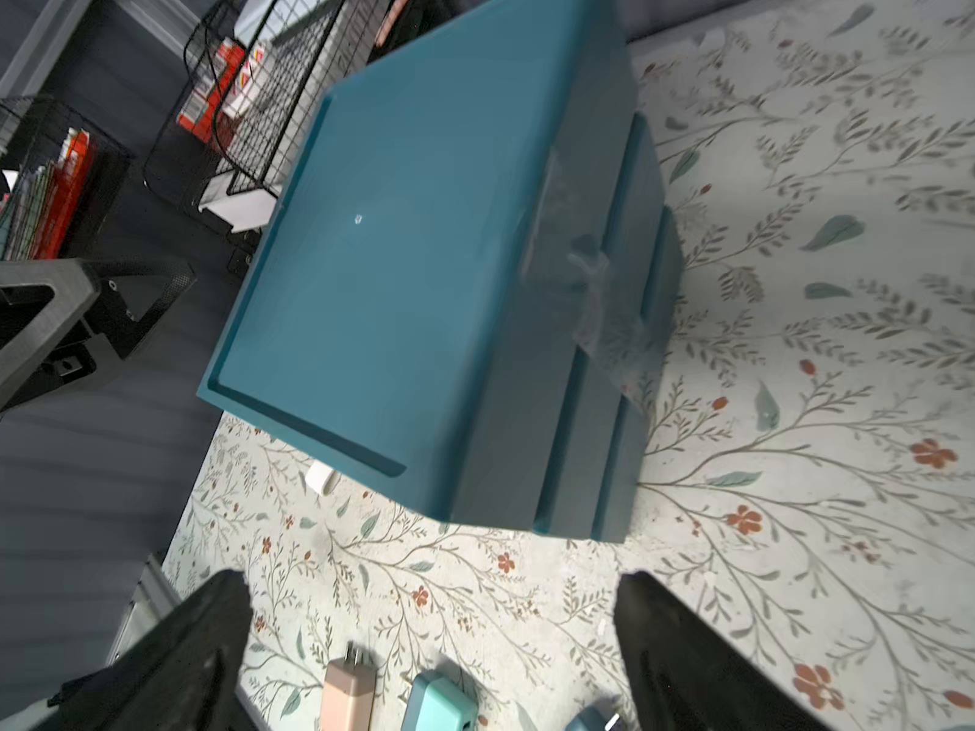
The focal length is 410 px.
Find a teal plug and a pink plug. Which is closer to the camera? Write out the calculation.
Teal plug: pixel (439, 702), depth ≈ 29.3 cm
Pink plug: pixel (348, 694), depth ≈ 33.8 cm
Compare the depths: 29.3 < 33.8
Closer to the camera: teal plug
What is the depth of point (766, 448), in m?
0.25
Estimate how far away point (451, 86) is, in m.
0.18
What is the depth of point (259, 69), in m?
0.43
